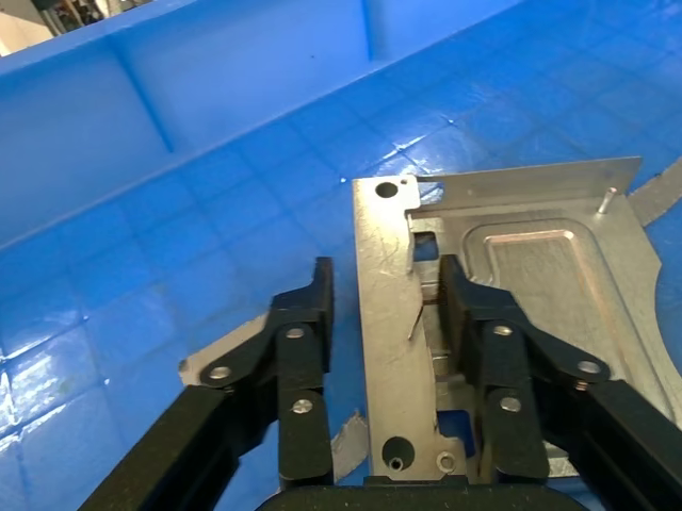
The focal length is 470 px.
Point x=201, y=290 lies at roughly 25.6 cm from the camera.
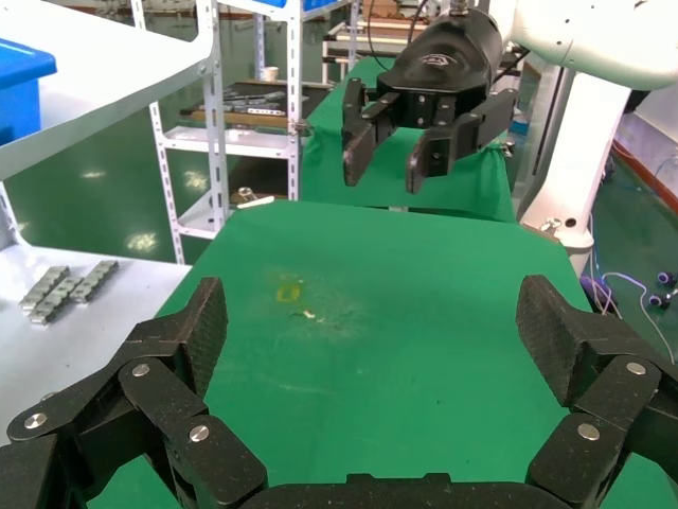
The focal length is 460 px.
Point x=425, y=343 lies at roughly 59.0 cm from the camera.
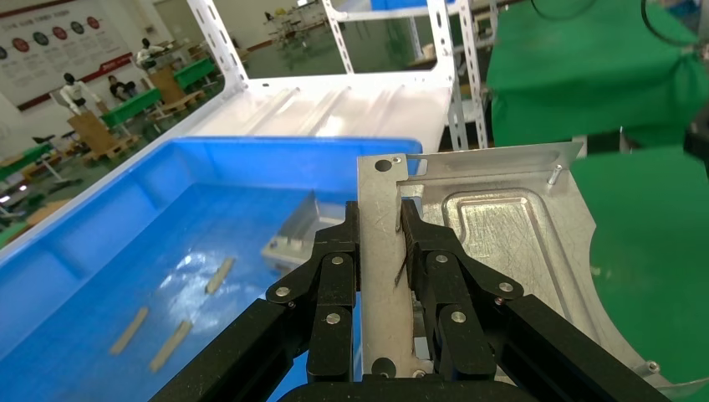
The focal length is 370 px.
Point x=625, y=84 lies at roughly 115.7 cm from the camera.
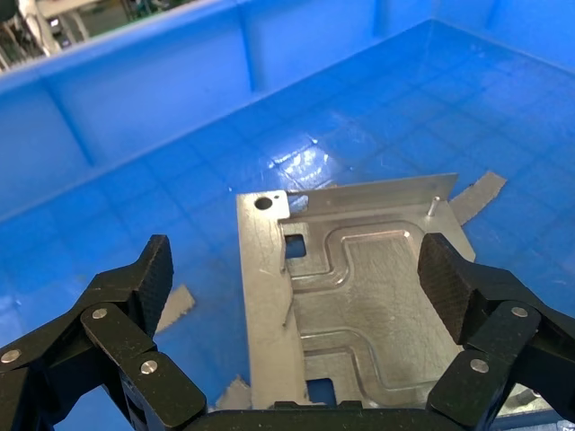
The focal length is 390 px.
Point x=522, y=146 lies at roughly 33.8 cm from the camera.
